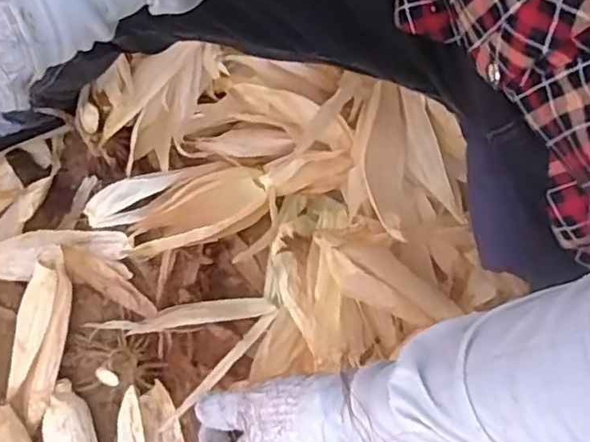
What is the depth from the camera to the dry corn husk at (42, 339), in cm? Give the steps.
Opposite edges: (56, 251), (31, 428)
Real size across the line of sight: about 21.7 cm
Size in the image = sqrt((56 - 31)^2 + (428 - 251)^2) = 179 px
Focal length: about 640 px
Distance from the camera = focal length * real size / size in the image = 640 * 21.7 / 179 = 77.6 cm
